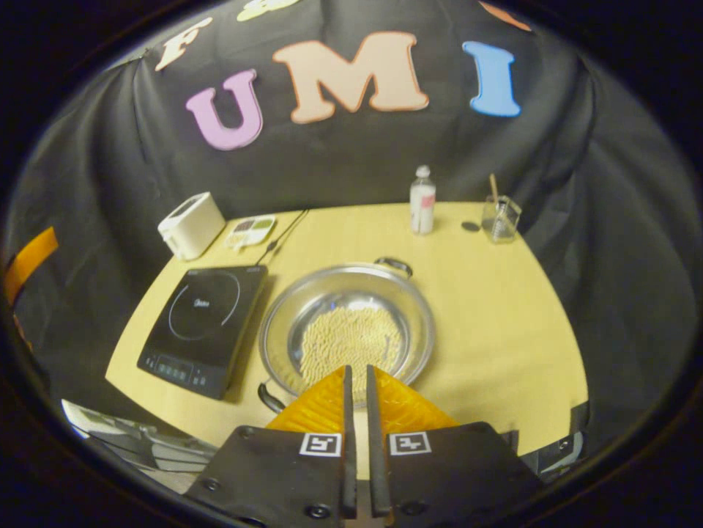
<question>Depth comparison between the divided dish at [250, 231] and the black induction cooktop at [204, 319]: which is farther? Use a full sentence.</question>
<answer>When the divided dish at [250, 231] and the black induction cooktop at [204, 319] are compared by camera distance, the farther is the divided dish.</answer>
<question>What is the depth value of the wooden table at [501, 323], in m? Use a full sentence.</question>
<answer>Seen from the camera, the wooden table at [501, 323] lies at a depth of 0.351 m.</answer>
<question>Camera distance of the white toaster at [190, 224], in m? Use a full sentence.</question>
<answer>The z-distance from the camera to the white toaster at [190, 224] is 0.600 m.</answer>
<question>Which one is closer to the lens, the small bottle at [422, 209] or the steel pot at [347, 330], in this image? Use a full sentence.</question>
<answer>When the small bottle at [422, 209] and the steel pot at [347, 330] are compared by distance to the camera, the closer is the steel pot.</answer>
<question>What depth would a depth sensor at the camera report for the stick at [494, 186], in m? Use a full sentence.</question>
<answer>The stick at [494, 186] appears at a camera distance of 0.524 m.</answer>
<question>I need to know: is the spot at pixel [392, 332] over 0.6 m from the camera? Answer yes or no.</question>
<answer>no</answer>
<question>Guess how far the spot at pixel [432, 126] is from the lens. (in m) Use a full sentence.</question>
<answer>The depth at the spot at pixel [432, 126] is 0.514 m.</answer>
